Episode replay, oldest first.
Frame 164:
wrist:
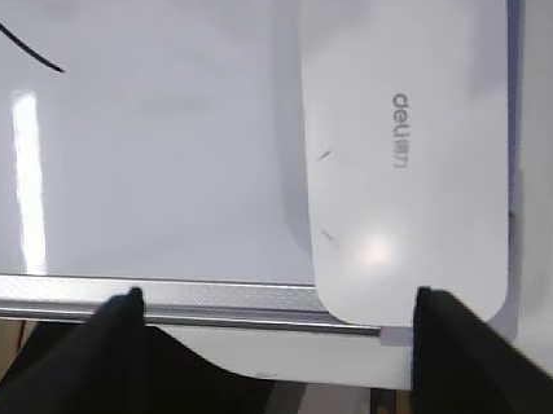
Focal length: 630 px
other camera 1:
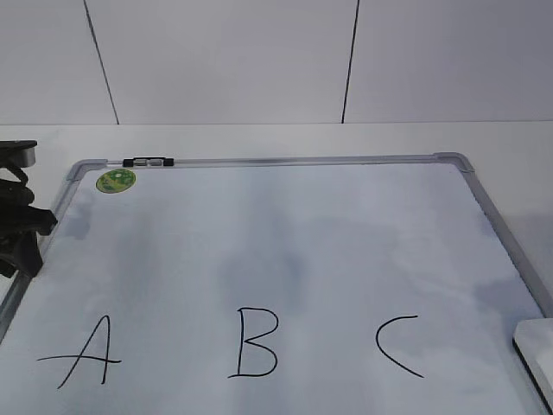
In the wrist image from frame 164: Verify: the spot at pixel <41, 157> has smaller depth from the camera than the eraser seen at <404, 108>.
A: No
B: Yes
A
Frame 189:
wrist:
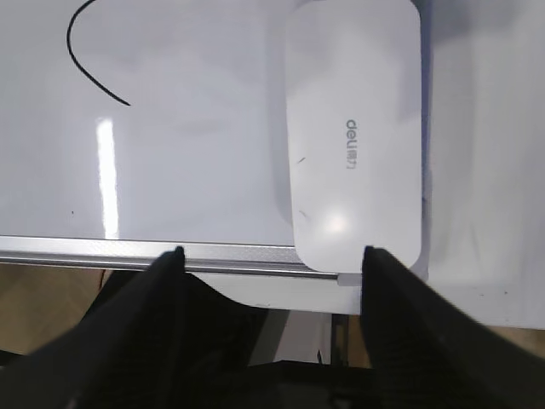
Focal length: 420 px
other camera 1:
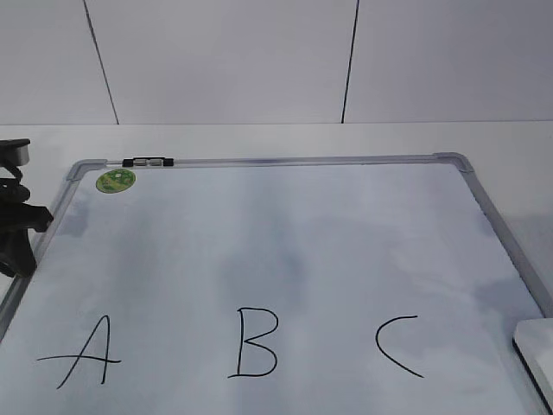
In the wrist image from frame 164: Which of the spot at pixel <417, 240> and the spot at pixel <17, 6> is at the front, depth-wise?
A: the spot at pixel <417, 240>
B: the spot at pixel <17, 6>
A
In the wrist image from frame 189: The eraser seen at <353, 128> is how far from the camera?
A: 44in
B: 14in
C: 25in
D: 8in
D
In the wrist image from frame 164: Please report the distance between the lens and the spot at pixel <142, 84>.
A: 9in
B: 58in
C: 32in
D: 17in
A
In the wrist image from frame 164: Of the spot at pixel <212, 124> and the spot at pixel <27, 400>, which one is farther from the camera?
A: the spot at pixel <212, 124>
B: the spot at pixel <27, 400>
A
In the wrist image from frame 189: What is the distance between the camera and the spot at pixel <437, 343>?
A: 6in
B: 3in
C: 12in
B
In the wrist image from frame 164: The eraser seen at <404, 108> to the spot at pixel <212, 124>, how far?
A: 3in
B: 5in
A
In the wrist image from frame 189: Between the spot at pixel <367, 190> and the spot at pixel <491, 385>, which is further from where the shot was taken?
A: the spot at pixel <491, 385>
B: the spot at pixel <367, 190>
B
